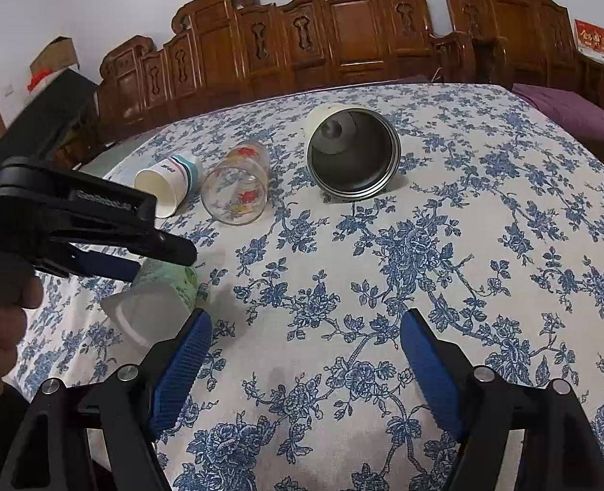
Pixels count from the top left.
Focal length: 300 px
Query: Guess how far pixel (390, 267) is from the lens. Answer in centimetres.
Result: I'd say 21.4 cm.
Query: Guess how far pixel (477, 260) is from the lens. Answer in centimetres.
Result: I'd say 19.6 cm.
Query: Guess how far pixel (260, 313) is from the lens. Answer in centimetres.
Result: I'd say 20.8 cm.
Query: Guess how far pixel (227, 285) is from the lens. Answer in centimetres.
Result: I'd say 23.7 cm.
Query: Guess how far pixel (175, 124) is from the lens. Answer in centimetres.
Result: I'd say 79.9 cm.
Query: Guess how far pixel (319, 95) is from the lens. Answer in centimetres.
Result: I'd say 66.4 cm.
